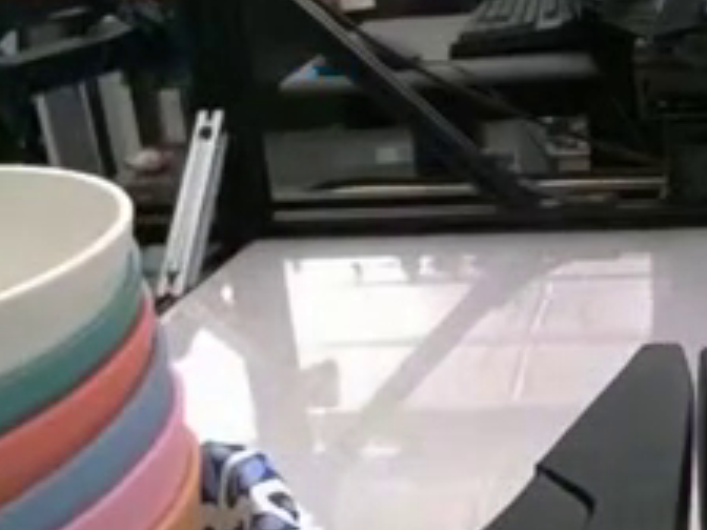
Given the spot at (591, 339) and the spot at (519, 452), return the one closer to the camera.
the spot at (519, 452)
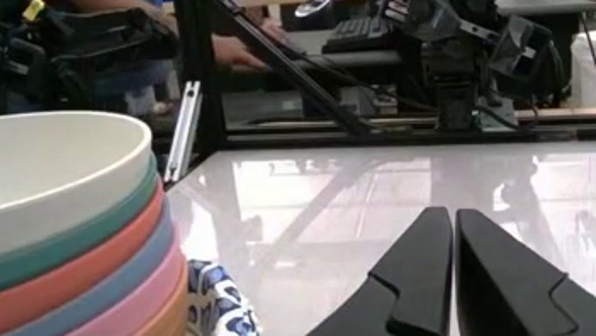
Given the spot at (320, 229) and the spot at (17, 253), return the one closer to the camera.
the spot at (17, 253)
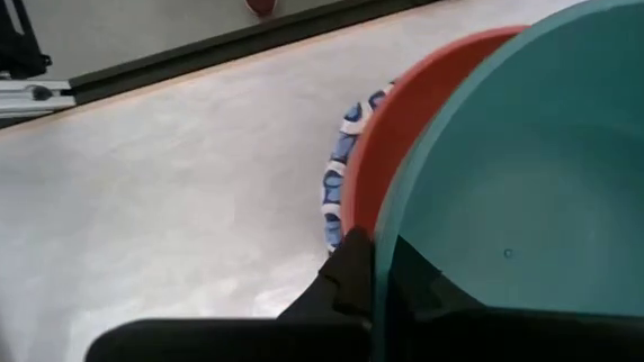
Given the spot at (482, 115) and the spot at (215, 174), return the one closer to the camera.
the spot at (482, 115)
